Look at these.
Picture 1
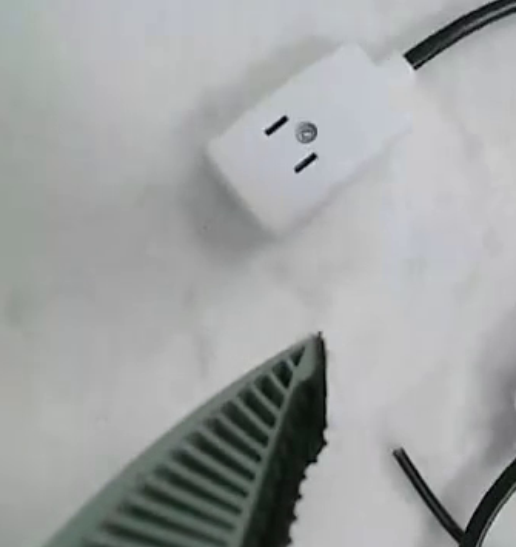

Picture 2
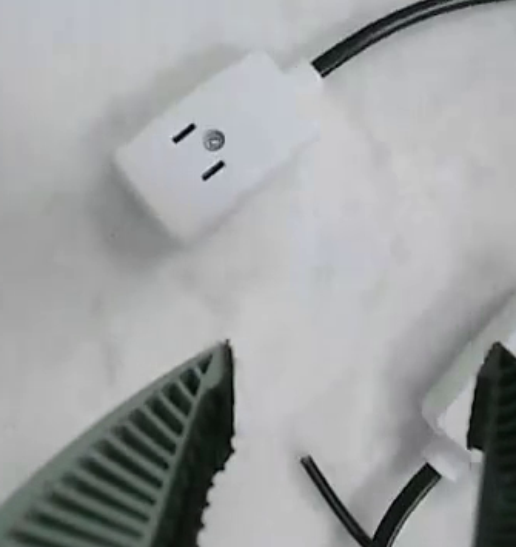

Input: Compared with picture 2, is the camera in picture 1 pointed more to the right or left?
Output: Left
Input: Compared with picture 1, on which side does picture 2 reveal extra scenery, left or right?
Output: Right
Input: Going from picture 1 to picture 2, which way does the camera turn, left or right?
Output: Right
